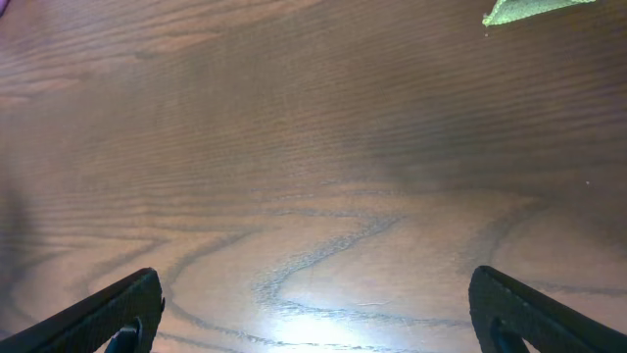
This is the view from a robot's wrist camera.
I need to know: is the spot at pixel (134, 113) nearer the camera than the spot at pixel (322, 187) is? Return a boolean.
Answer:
false
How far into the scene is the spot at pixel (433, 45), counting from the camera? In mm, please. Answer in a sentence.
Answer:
The camera is 220 mm from the spot at pixel (433, 45).
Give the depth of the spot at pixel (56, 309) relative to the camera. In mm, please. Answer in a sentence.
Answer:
That's 297 mm.
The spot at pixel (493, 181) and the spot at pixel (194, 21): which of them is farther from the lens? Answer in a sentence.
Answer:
The spot at pixel (194, 21) is more distant.
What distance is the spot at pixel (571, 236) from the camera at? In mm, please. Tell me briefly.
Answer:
Maybe 175 mm.
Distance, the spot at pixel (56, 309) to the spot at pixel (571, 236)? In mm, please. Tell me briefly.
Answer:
Roughly 414 mm in a straight line.
